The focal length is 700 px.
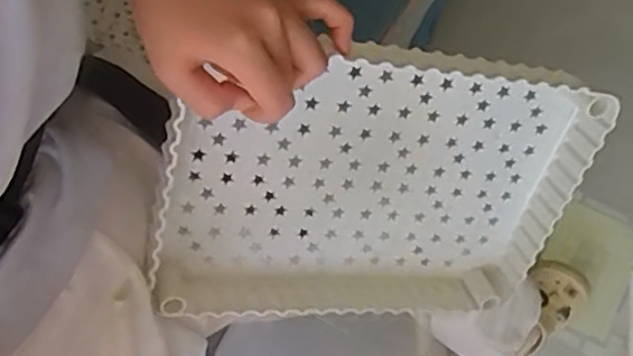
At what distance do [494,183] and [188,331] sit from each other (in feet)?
0.80

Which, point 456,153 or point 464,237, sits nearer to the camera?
point 456,153

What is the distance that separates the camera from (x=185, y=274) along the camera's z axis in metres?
0.47

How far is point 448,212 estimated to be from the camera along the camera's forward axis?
0.52m

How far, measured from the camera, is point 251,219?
1.536 ft

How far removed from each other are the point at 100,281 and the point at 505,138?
287 millimetres

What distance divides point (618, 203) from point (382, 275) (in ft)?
2.67

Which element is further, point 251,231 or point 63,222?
point 251,231

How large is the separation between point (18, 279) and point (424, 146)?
0.27 metres

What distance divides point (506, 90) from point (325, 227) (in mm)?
154

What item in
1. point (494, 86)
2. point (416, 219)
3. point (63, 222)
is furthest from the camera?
point (416, 219)

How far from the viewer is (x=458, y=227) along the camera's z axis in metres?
0.53

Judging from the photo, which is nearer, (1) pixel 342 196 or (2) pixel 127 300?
(2) pixel 127 300

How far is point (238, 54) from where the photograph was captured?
329 millimetres

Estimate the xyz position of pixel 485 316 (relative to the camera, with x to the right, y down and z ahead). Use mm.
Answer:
(197, 162, 824)

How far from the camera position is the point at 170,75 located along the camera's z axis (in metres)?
0.34

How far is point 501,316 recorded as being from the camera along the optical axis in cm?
85.5

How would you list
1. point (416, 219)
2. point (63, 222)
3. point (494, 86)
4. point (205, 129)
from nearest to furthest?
1. point (63, 222)
2. point (205, 129)
3. point (494, 86)
4. point (416, 219)

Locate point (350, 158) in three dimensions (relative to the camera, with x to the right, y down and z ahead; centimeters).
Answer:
(2.2, -1.3, 46.5)

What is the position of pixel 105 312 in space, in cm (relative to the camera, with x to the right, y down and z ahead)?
(-12.2, 7.8, 39.7)

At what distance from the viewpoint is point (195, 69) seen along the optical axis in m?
0.34

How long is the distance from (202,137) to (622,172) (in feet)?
3.23

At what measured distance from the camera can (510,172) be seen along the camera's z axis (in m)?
0.51
